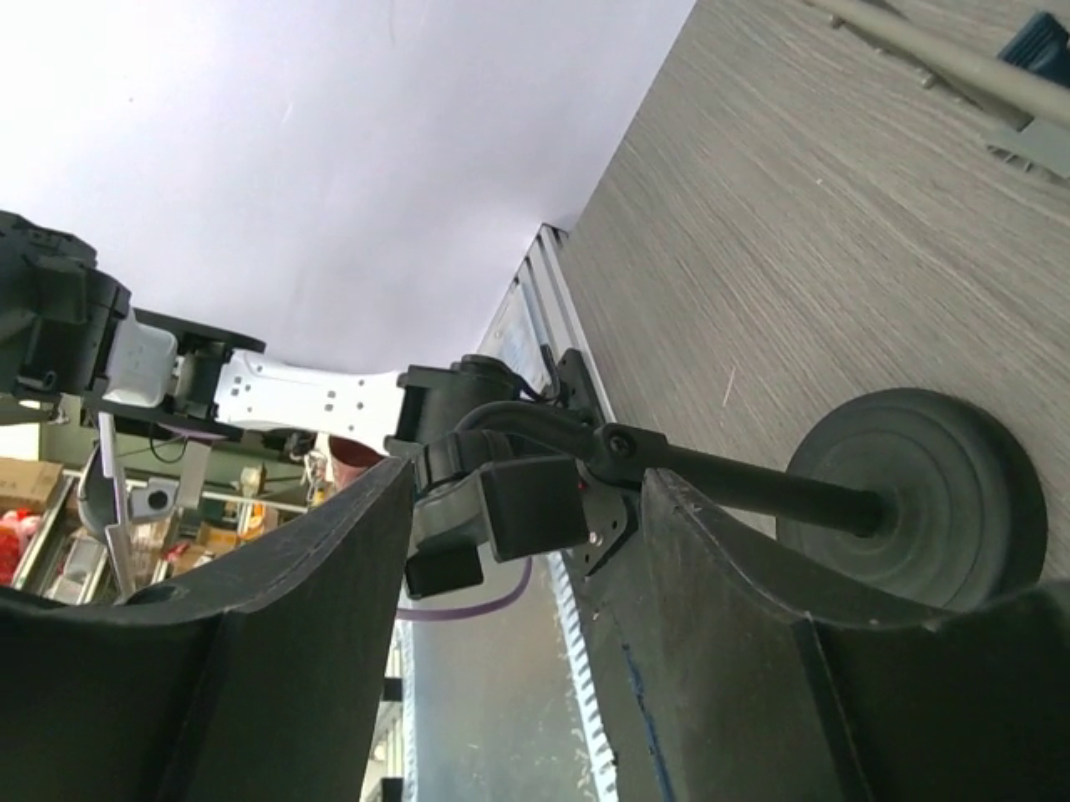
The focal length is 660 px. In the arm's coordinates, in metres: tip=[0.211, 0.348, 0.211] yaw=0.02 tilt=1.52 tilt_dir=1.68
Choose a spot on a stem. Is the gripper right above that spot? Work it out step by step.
Stem: pixel (753, 488)
Spot straight below the gripper: (525, 479)
Offset right in the picture ≈ -0.030 m, after correcting for the viewing angle (in raw pixels, the point is right of the landing spot)
Offset up in the picture ≈ 0.038 m
Picture right, in the arm's axes = (cos(yaw), sin(yaw)) = (cos(0.02), sin(0.02)) = (1.000, 0.020)
Picture up, in the arm's axes = (-sin(yaw), cos(yaw)) = (-0.020, 1.000)
Move = offset right × picture right + offset up × picture up = -0.030 × (1.000, 0.020) + 0.038 × (-0.020, 1.000) = (-0.031, 0.037) m
Goal = tip + move = (0.211, 0.348) + (-0.031, 0.037) = (0.180, 0.385) m
Length of the move = √((-0.031)² + 0.037²) = 0.048 m
Lined up (within 0.02 m)? 0.048 ≥ 0.02, so no
